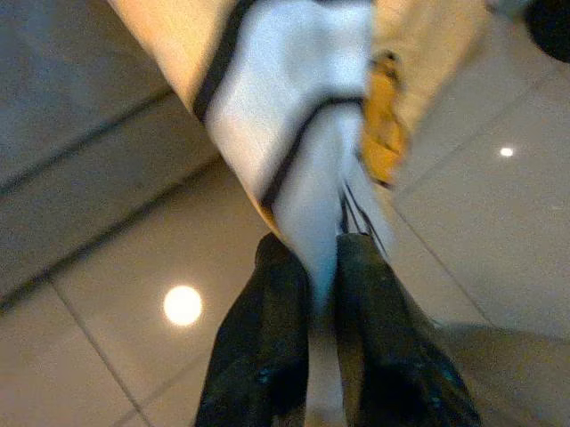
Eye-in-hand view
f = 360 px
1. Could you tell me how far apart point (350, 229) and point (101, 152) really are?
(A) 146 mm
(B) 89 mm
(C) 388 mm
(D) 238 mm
(C) 388 mm
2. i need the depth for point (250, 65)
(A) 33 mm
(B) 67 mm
(B) 67 mm
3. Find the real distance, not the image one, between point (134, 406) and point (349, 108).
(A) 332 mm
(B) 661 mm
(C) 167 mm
(B) 661 mm
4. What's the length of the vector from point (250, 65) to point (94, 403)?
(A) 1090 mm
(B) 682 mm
(B) 682 mm
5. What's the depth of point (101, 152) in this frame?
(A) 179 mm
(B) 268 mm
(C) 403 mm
(C) 403 mm
